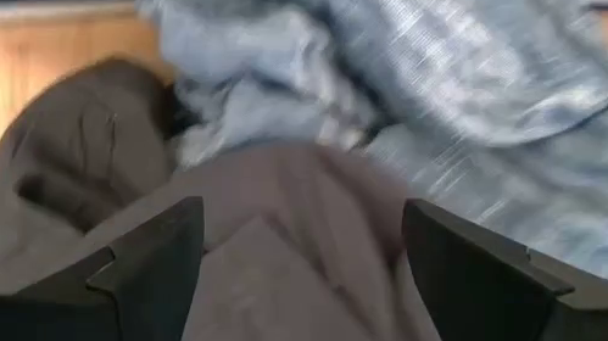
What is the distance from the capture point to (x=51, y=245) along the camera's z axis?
200mm

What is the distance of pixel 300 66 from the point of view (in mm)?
197

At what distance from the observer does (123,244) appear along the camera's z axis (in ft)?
0.243

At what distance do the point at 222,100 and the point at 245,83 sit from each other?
0.017m

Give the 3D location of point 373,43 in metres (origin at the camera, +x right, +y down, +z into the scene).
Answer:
(0.035, -0.065, 0.202)

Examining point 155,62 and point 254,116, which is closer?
point 254,116

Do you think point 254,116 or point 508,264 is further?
point 254,116

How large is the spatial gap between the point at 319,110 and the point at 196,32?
0.074m

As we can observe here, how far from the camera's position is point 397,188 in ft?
0.711

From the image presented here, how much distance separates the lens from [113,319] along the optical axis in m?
0.055

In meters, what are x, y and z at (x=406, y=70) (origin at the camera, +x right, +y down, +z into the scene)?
(0.050, -0.050, 0.200)

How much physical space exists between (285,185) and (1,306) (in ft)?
0.603

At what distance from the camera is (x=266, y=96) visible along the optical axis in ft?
0.684

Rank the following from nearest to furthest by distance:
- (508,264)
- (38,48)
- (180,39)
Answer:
(508,264) → (180,39) → (38,48)

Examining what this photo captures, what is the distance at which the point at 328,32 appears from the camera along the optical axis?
208 millimetres

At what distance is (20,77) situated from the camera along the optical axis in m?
0.274

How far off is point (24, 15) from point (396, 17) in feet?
0.886

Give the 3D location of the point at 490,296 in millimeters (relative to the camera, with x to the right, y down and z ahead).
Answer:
(34, 23, 77)

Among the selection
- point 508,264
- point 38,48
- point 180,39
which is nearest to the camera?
point 508,264

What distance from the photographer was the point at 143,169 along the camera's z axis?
223 mm

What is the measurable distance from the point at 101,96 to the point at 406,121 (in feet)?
0.591

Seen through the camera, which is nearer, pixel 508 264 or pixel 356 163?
pixel 508 264

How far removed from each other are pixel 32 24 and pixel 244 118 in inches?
8.13
